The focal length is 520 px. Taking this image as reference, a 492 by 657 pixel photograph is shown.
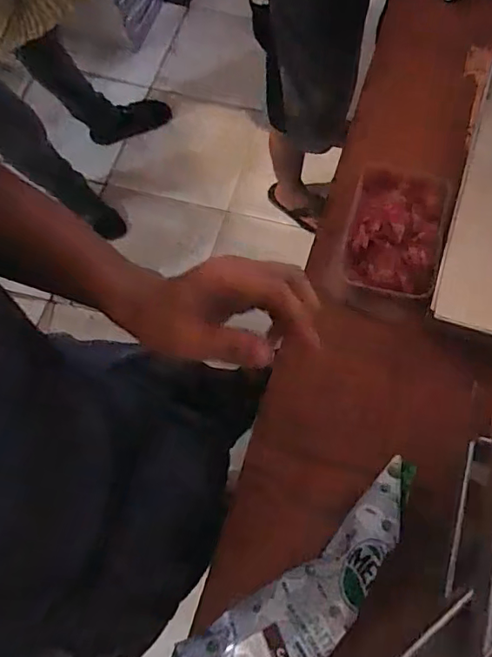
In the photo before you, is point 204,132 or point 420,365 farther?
point 204,132

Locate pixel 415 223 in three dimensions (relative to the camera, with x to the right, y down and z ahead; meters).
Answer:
(0.209, -0.129, 0.594)

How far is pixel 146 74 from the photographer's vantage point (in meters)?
1.90

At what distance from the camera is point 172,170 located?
1852mm

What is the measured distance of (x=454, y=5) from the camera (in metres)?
0.74

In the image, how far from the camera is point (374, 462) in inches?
22.16

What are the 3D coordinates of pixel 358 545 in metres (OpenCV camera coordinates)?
(0.109, 0.201, 0.490)

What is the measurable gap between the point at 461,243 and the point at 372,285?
0.803 ft

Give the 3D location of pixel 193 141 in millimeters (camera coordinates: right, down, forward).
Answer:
(-171, -660, 1822)

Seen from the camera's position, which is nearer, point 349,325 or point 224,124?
point 349,325

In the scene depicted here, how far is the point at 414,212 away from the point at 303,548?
0.40 metres

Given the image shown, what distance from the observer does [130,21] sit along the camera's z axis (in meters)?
1.89

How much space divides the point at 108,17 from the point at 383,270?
1.81 m

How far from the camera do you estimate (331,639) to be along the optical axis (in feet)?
1.56

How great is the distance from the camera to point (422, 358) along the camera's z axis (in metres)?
0.56

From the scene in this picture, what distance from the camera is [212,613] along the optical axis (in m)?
0.53

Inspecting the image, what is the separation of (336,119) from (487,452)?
81.7 cm

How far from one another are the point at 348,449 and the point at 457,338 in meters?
0.17

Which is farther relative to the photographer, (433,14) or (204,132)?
(204,132)

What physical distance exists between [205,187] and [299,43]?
2.894 ft

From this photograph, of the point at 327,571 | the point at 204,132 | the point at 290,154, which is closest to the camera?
the point at 327,571

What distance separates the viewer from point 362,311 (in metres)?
0.59

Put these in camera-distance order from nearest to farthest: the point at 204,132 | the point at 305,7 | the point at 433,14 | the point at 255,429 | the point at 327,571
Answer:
the point at 327,571, the point at 255,429, the point at 433,14, the point at 305,7, the point at 204,132
